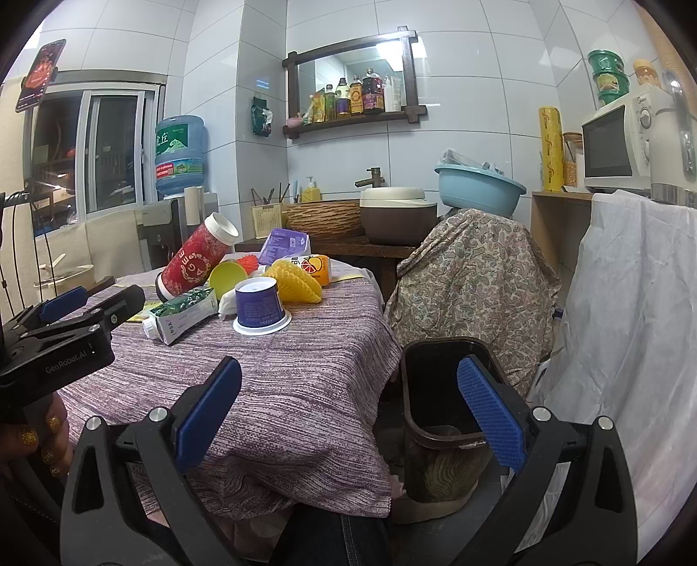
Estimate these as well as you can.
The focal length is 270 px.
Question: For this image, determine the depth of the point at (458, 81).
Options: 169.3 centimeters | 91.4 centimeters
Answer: 91.4 centimeters

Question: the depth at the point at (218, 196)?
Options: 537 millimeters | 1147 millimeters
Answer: 1147 millimeters

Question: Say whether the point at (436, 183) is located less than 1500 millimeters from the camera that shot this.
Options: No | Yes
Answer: Yes

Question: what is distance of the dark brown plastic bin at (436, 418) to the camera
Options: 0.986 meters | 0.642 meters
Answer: 0.642 meters

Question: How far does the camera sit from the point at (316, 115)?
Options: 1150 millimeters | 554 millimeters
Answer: 1150 millimeters

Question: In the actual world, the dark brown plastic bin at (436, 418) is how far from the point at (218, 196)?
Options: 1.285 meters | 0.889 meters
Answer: 1.285 meters

